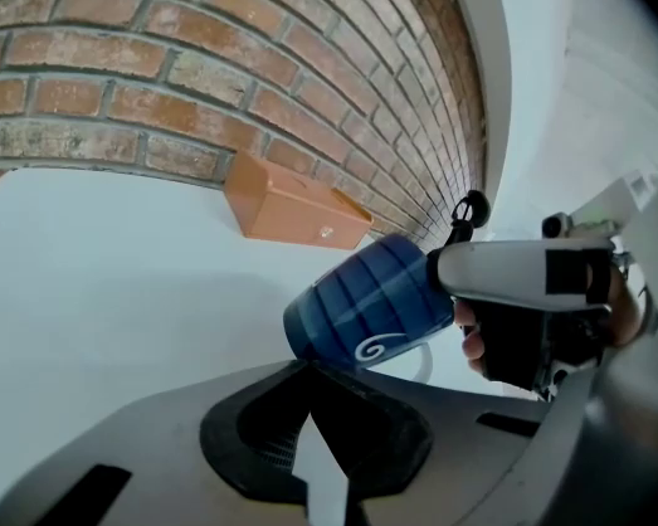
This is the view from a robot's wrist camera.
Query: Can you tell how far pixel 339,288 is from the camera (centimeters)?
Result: Maybe 11.1 cm.
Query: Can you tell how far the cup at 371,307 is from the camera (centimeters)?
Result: Maybe 10.6 cm.
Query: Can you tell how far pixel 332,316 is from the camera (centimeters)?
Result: Maybe 10.3 cm.
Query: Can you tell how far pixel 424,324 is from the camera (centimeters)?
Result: Maybe 9.0 cm.
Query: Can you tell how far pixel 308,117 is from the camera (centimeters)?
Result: Maybe 28.8 cm.
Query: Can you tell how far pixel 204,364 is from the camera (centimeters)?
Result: Maybe 9.4 cm.
